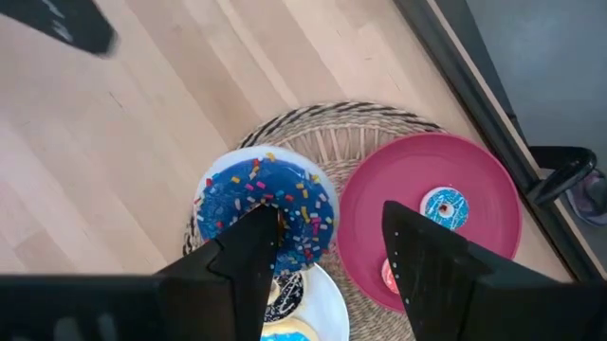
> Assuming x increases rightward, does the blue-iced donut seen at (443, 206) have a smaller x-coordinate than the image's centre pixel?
no
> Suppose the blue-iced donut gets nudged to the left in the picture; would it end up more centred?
yes
